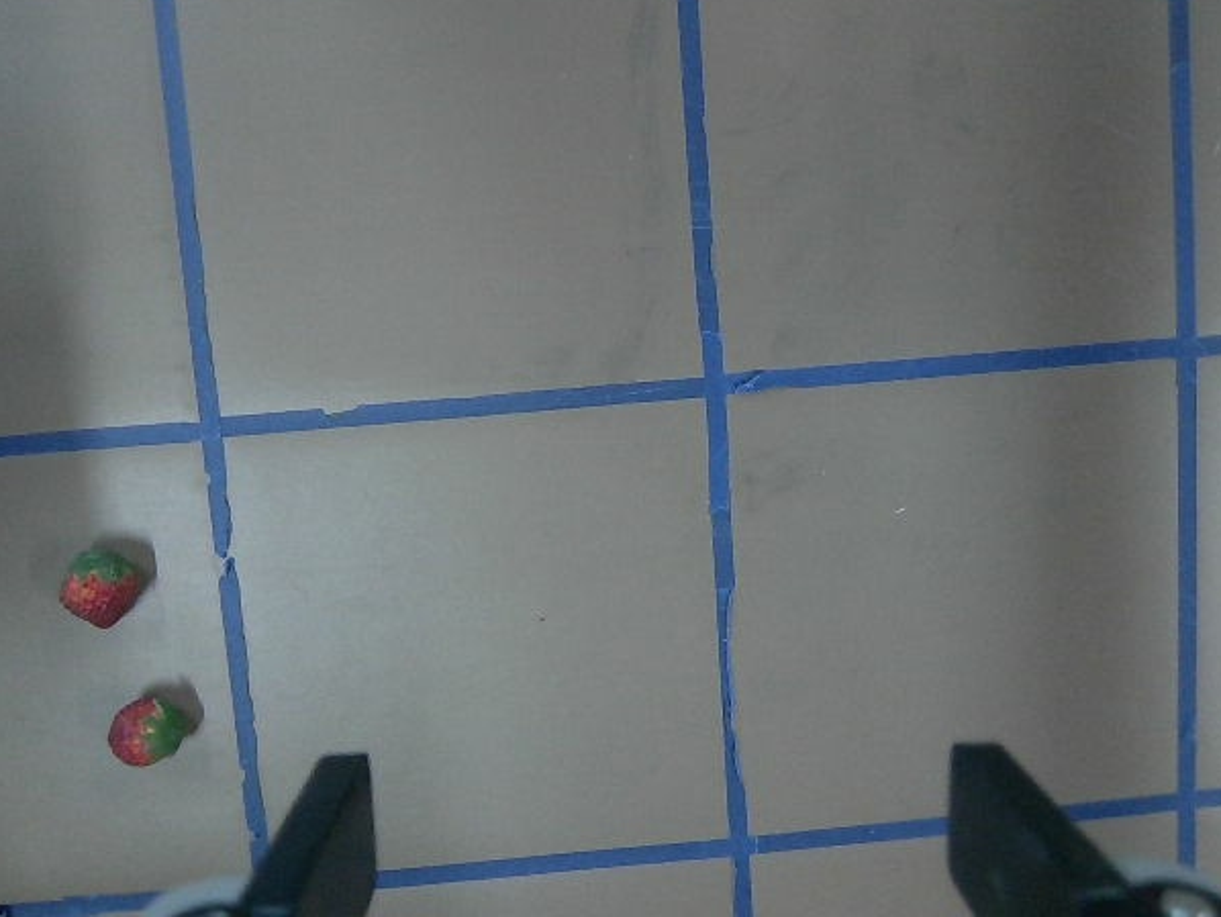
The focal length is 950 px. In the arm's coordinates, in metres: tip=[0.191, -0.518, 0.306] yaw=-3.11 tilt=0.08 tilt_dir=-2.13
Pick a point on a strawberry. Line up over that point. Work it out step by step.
Strawberry: pixel (101, 589)
Spot straight below the gripper: (588, 523)
Offset right in the picture ≈ -0.224 m
Offset up in the picture ≈ -0.020 m
Picture right, in the arm's axes = (cos(yaw), sin(yaw)) = (cos(-3.11), sin(-3.11)) = (-1.000, -0.032)
Picture up, in the arm's axes = (-sin(yaw), cos(yaw)) = (0.032, -1.000)
Move = offset right × picture right + offset up × picture up = -0.224 × (-1.000, -0.032) + (-0.020) × (0.032, -1.000) = (0.223, 0.027) m
New position = tip + move = (0.191, -0.518) + (0.223, 0.027) = (0.414, -0.491) m
Distance to move = √(0.223² + 0.027²) = 0.225 m
Already lined up (within 0.02 m)? 0.225 ≥ 0.02, so no
